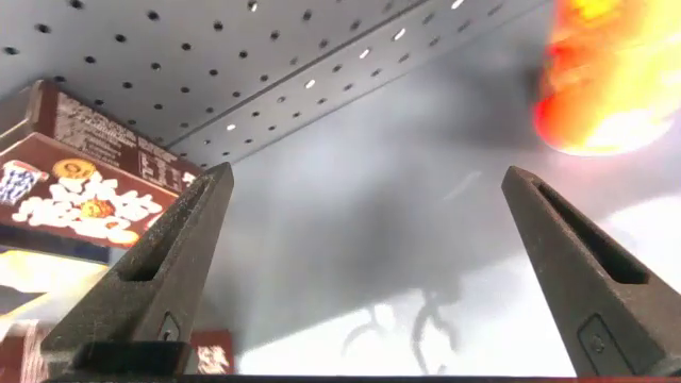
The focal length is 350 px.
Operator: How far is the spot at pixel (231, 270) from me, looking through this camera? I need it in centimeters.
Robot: 28.2 centimeters
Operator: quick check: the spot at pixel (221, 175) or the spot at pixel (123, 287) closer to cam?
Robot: the spot at pixel (123, 287)
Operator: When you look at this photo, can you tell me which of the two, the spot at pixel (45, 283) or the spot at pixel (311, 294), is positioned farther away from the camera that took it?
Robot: the spot at pixel (45, 283)
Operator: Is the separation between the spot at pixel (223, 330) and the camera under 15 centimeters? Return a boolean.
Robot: false
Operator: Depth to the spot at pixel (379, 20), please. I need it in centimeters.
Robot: 23.7 centimeters
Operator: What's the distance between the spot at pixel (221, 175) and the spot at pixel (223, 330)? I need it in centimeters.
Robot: 18.1 centimeters
